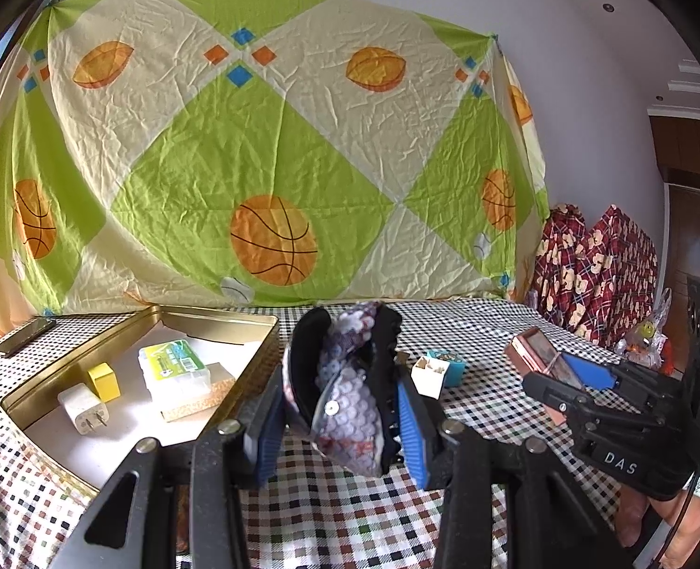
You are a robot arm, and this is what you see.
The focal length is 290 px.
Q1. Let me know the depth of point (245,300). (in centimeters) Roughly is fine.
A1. I'd say 50 centimeters.

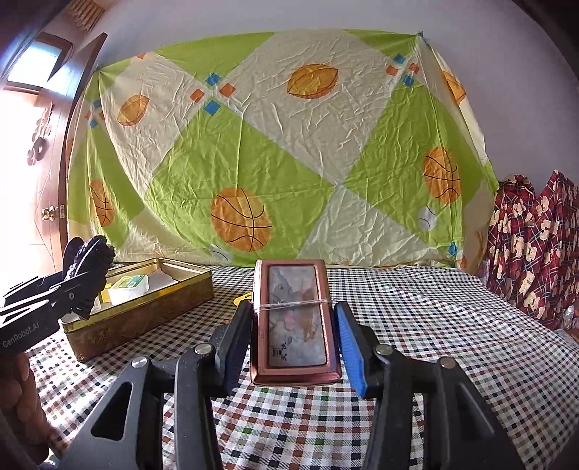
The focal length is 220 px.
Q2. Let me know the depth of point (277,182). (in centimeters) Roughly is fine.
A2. I'd say 51 centimeters.

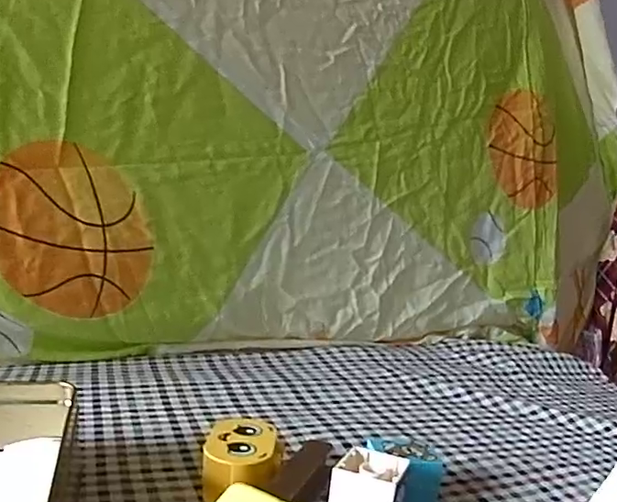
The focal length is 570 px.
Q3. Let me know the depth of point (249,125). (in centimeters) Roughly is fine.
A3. I'd say 52 centimeters.

